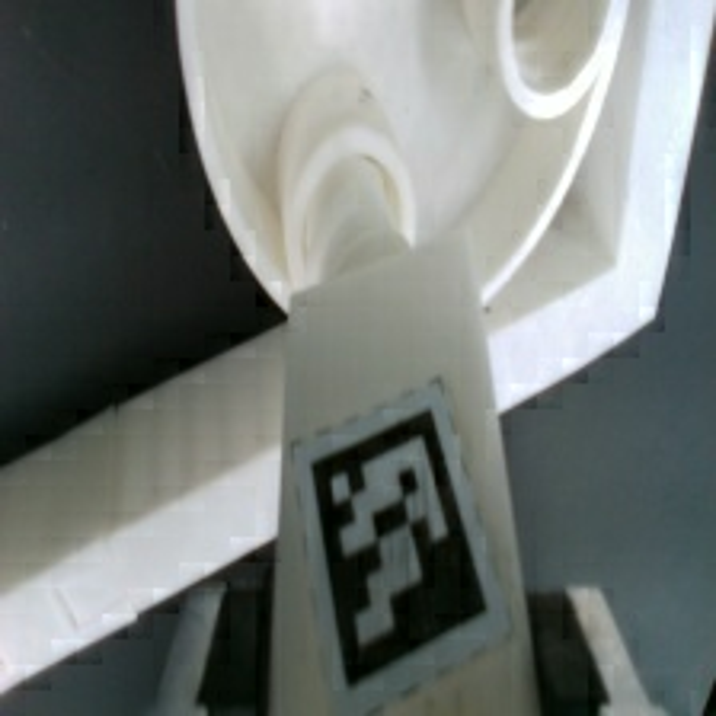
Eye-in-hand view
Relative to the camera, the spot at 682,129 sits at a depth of 13.9 centimetres.
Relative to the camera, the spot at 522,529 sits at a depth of 23.7 centimetres.
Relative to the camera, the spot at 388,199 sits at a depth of 11.2 centimetres.
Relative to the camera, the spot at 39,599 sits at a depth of 13.2 centimetres.
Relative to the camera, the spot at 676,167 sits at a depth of 14.3 centimetres.
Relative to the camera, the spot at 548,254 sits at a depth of 15.4 centimetres.
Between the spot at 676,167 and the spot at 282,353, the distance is 11.7 centimetres.
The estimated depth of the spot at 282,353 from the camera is 15.2 centimetres.
